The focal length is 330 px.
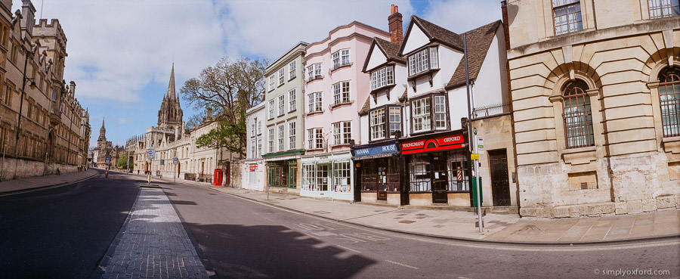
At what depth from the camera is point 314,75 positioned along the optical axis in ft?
88.0

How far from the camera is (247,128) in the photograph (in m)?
39.2

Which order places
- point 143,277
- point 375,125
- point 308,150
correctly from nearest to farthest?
point 143,277, point 375,125, point 308,150

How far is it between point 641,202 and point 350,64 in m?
17.6

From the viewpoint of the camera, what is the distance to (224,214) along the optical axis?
47.7ft

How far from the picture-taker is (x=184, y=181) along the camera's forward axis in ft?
189

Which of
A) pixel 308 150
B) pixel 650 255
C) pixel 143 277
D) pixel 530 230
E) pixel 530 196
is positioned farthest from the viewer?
pixel 308 150

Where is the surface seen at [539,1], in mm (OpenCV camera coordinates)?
(8448, -5813, 13812)

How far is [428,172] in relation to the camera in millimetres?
18062

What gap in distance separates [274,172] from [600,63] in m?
26.5

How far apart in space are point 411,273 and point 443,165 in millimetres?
11637

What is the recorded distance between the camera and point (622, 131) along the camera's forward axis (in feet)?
38.6

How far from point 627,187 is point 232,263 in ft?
43.4

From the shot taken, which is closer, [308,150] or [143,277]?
[143,277]

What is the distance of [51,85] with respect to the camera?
1666 inches

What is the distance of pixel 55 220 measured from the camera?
9.78 m

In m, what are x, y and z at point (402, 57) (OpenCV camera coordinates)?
(3.99, -5.28, 20.94)

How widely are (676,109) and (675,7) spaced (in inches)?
146

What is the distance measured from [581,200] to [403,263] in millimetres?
9234

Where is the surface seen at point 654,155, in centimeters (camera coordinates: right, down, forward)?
(1087, 55, 1129)

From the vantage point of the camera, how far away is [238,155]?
4928 centimetres

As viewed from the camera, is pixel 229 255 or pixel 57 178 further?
pixel 57 178
